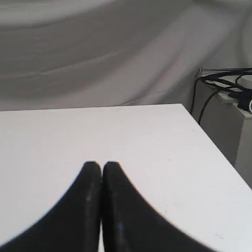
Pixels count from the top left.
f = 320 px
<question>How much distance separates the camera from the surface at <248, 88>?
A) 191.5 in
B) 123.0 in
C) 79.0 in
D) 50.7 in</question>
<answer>D) 50.7 in</answer>
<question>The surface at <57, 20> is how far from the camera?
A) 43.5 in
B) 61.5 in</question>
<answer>A) 43.5 in</answer>
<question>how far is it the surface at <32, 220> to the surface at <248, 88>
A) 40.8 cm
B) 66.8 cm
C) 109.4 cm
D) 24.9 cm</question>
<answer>C) 109.4 cm</answer>
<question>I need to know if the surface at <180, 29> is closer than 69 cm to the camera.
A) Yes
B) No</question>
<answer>B) No</answer>
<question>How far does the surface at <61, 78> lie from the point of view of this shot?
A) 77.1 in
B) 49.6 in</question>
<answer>B) 49.6 in</answer>
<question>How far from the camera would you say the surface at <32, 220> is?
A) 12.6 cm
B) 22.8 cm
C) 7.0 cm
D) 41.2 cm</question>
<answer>D) 41.2 cm</answer>
